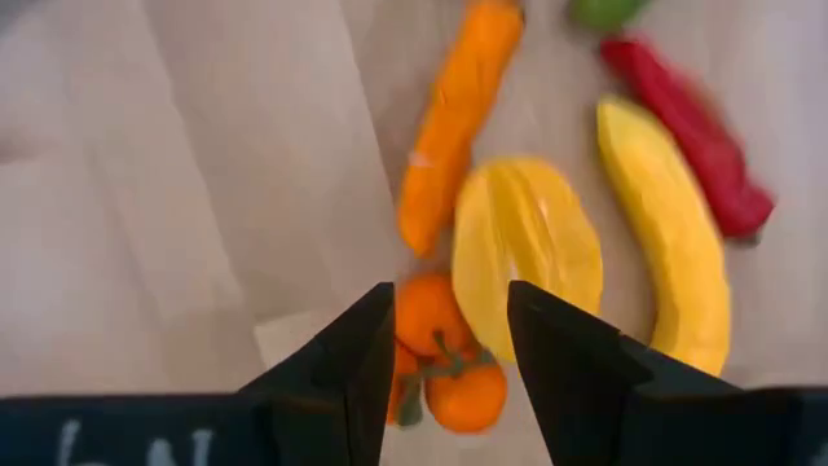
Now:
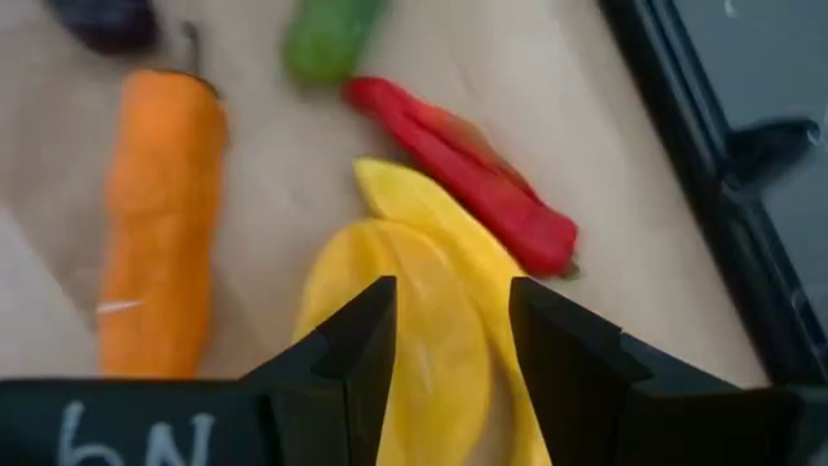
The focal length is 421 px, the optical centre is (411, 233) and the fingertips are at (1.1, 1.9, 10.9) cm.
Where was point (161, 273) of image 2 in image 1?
[449, 149]
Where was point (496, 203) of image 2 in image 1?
[712, 163]
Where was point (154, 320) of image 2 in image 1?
[437, 180]
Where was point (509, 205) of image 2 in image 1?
[722, 167]
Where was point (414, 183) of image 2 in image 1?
[645, 128]
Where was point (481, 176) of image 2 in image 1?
[705, 137]
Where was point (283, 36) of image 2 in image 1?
out of view
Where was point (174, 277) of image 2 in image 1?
[456, 155]
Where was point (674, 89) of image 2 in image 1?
out of view
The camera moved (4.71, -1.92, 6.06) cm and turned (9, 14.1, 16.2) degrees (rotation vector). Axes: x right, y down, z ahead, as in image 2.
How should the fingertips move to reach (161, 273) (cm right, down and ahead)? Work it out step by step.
Same point in image 1: (449, 149)
Lens distortion: small
Corrected for the turn = (449, 149) rotated by (-9, -14.1, -16.2) degrees = (331, 222)
Disparity in x = 331 - 161 = 170 px
Pixels from centre = 331 - 411 = -80 px
Depth = (focal length * move right - pixels from centre * move ahead) / disparity = (421 * 4.71 - (-80) * 6.06) / 170 = (1982.91 - (-484.8)) / 170 = 2467.71 / 170 = 14.5 cm
Right of the camera = (x - centre x) * depth / focal length = (161 - 411) * 14.5 / 421 = -8.6 cm
Down from the camera = (y - centre y) * depth / focal length = (273 - 233) * 14.5 / 421 = 1.4 cm
Offset = (right, down, depth) - fingertips = (-8.6, 1.4, 14.5) - (1.1, 1.9, 10.9) = (-9.7, -0.5, 3.6) cm
Would the fingertips close on that exact spot? no
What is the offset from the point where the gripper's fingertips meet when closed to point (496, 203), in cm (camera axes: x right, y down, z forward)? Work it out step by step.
Same point in image 1: (712, 163)
Lens distortion: small
Corrected for the turn = (712, 163) rotated by (-9, -14.1, -16.2) degrees = (555, 177)
Disparity in x = 555 - 496 = 59 px
Pixels from centre = 555 - 411 = 144 px
Depth = (focal length * move right - pixels from centre * move ahead) / disparity = (421 * 4.71 - 144 * 6.06) / 59 = (1982.91 - 872.64) / 59 = 1110.27 / 59 = 18.8 cm
Right of the camera = (x - centre x) * depth / focal length = (496 - 411) * 18.8 / 421 = 3.8 cm
Down from the camera = (y - centre y) * depth / focal length = (203 - 233) * 18.8 / 421 = -1.3 cm
Offset = (right, down, depth) - fingertips = (3.8, -1.3, 18.8) - (1.1, 1.9, 10.9) = (2.7, -3.2, 7.9) cm
Would the fingertips close on that exact spot? no
